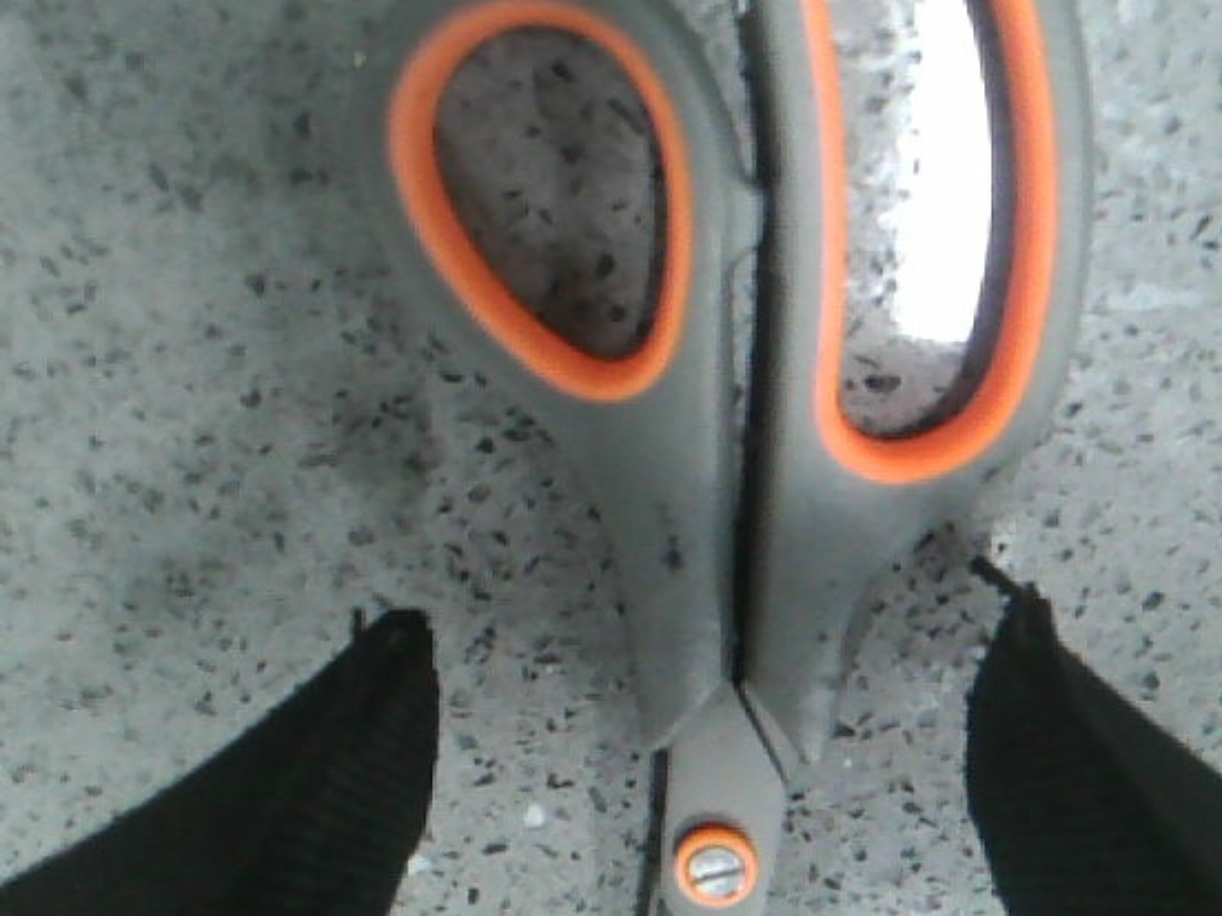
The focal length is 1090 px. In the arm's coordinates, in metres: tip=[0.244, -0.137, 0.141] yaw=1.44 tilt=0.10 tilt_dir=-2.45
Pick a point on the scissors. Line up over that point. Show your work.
Scissors: at (746, 562)
Where the gripper would land: (713, 634)
Error right in the picture ~ 0.003 m
Error up in the picture ~ 0.008 m
Picture right, in the arm's axes = (cos(yaw), sin(yaw)) = (cos(1.44), sin(1.44)) = (0.130, 0.991)
Picture up, in the arm's axes = (-sin(yaw), cos(yaw)) = (-0.991, 0.130)
Move = error right * picture right + error up * picture up = 0.003 * (0.130, 0.991) + 0.008 * (-0.991, 0.130) = (-0.008, 0.004) m
Goal = tip + move = (0.244, -0.137) + (-0.008, 0.004) = (0.236, -0.133) m
Length of the move = sqrt((-0.008)**2 + 0.004**2) = 0.009 m
Lined up before moving (within 0.02 m)? 0.009 < 0.02, so yes
